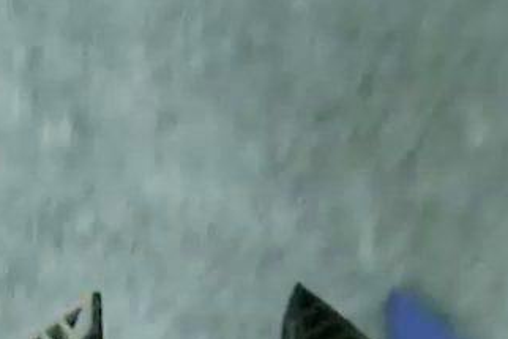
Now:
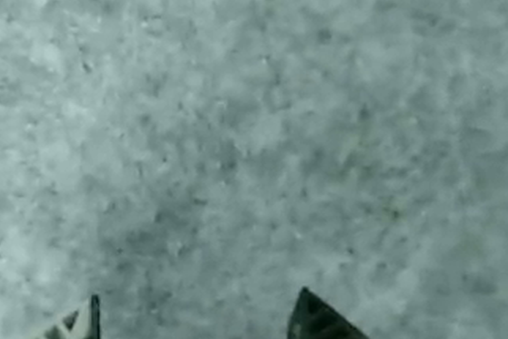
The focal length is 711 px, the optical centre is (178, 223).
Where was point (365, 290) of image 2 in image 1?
[141, 322]
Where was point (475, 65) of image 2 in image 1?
[218, 191]
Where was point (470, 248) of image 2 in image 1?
[208, 300]
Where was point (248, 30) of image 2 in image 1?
[76, 159]
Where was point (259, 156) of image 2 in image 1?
[79, 236]
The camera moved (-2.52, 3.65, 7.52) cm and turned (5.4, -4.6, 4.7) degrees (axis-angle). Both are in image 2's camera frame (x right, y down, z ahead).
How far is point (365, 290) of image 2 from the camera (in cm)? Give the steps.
Same point in image 1: (141, 322)
Lens distortion: small
Corrected for the turn = (141, 322) rotated by (-5.4, 4.6, -4.7) degrees = (209, 392)
Disparity in x = 209 - 365 = -156 px
Pixels from centre = 209 - 178 = 31 px
Depth = (focal length * move right - pixels from centre * move ahead) / disparity = (711 * (-2.52) - 31 * 7.52) / (-156) = (-1791.72 - 233.12) / (-156) = -2024.84 / (-156) = 13.0 cm
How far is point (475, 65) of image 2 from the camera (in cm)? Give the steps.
Same point in image 1: (218, 191)
Lens distortion: small
Corrected for the turn = (218, 191) rotated by (-5.4, 4.6, -4.7) degrees = (276, 252)
Disparity in x = 276 - 475 = -199 px
Pixels from centre = 276 - 178 = 98 px
Depth = (focal length * move right - pixels from centre * move ahead) / disparity = (711 * (-2.52) - 98 * 7.52) / (-199) = (-1791.72 - 736.96) / (-199) = -2528.68 / (-199) = 12.7 cm
